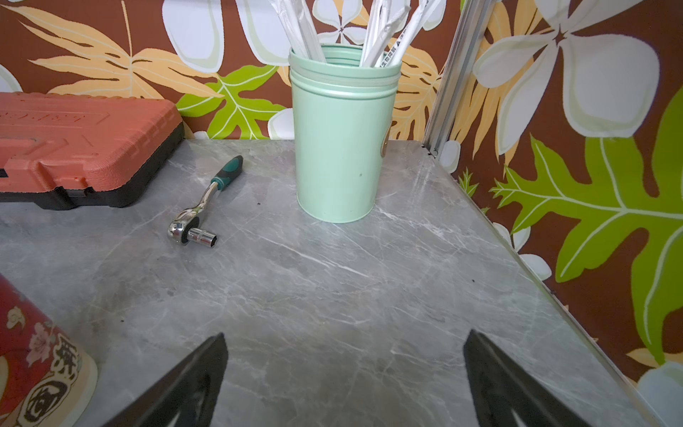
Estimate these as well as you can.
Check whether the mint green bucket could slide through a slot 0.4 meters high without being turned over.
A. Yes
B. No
A. Yes
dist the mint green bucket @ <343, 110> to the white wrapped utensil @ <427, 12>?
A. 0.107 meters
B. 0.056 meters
A. 0.107 meters
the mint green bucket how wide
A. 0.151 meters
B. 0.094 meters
B. 0.094 meters
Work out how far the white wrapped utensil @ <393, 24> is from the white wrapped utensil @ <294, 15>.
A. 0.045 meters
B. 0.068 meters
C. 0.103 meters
C. 0.103 meters
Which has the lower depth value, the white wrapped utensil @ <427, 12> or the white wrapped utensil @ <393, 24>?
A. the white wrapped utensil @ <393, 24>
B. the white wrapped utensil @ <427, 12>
B. the white wrapped utensil @ <427, 12>
